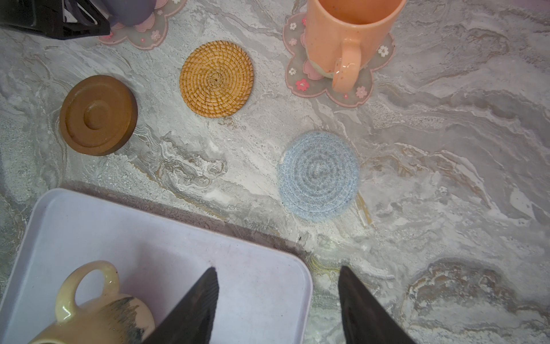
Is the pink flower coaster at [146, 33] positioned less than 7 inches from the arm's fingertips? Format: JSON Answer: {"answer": false}
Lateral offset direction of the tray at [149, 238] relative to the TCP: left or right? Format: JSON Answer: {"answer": "left"}
